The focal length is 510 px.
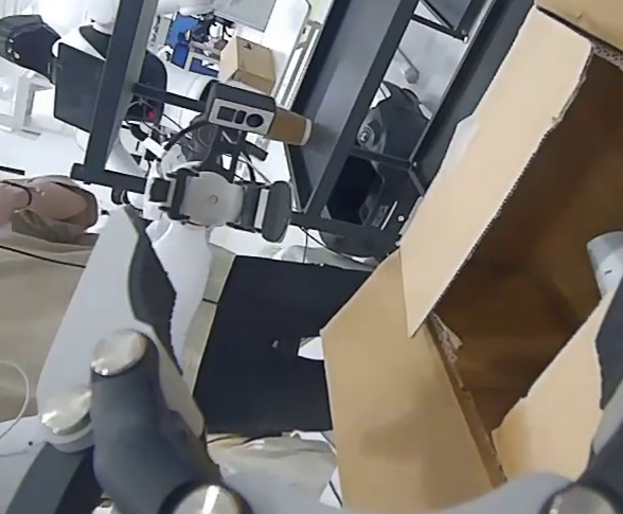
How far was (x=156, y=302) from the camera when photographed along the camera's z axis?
10.4 centimetres

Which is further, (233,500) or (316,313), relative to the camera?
(316,313)

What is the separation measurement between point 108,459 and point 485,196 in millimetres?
310

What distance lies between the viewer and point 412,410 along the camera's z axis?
14.55 inches

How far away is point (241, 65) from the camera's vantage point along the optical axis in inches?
74.01

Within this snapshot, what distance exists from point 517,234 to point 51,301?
2.467ft

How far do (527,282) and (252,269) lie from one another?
0.63m

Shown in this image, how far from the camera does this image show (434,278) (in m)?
0.38

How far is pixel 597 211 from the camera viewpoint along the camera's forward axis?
422mm

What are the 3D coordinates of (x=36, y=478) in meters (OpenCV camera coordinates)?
(-0.038, 0.030, 0.086)

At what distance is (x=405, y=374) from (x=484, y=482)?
98 millimetres

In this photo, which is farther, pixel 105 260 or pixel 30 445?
pixel 30 445

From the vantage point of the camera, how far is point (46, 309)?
2.997ft

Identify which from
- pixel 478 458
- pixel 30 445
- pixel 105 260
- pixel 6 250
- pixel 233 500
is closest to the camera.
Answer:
pixel 233 500

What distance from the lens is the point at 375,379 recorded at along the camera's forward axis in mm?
412

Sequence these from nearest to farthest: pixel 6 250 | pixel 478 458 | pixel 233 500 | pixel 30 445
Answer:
1. pixel 233 500
2. pixel 478 458
3. pixel 30 445
4. pixel 6 250

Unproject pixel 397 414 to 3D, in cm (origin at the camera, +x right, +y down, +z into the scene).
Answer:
(5.9, 11.1, 38.0)

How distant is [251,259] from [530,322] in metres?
0.67

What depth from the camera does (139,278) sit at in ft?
0.34

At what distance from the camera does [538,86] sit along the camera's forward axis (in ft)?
1.01

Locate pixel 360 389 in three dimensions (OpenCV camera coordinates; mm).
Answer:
(38, 104, 423)

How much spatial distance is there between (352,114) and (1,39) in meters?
1.27
